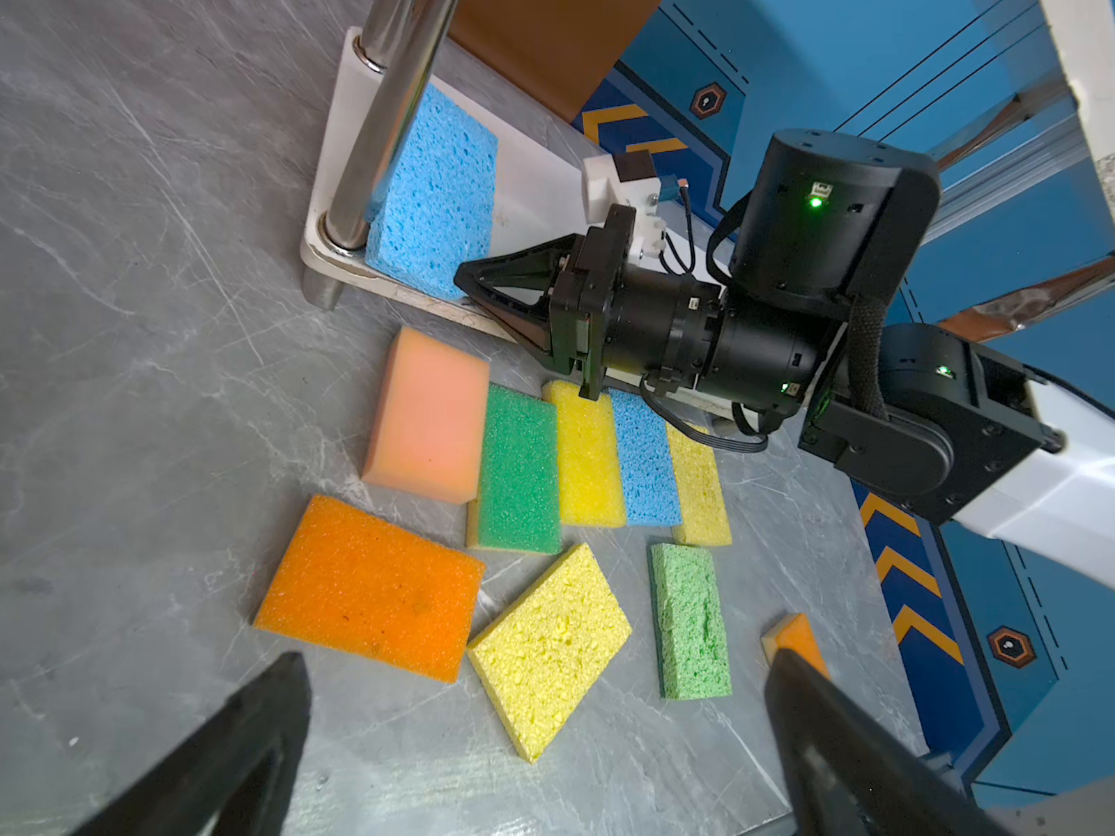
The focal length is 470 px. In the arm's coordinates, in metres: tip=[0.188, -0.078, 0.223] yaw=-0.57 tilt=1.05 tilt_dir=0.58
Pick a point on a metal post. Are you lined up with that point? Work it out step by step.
Metal post: at (387, 123)
Spot straight below the gripper: (302, 665)
Error right in the image ~ -0.034 m (measured in the arm's xy plane; from this camera angle, the point appears right of the landing spot)
Error up in the image ~ 0.214 m
Image right, in the arm's axes = (cos(yaw), sin(yaw)) = (cos(-0.57), sin(-0.57)) = (0.842, -0.540)
Image up, in the arm's axes = (-sin(yaw), cos(yaw)) = (0.540, 0.842)
Move = error right * image right + error up * image up = -0.034 * (0.842, -0.540) + 0.214 * (0.540, 0.842) = (0.087, 0.199) m
Goal = tip + move = (0.188, -0.078) + (0.087, 0.199) = (0.275, 0.121) m
Distance to move = sqrt(0.087**2 + 0.199**2) = 0.217 m
Lined up (within 0.02 m)? 0.217 >= 0.02, so no
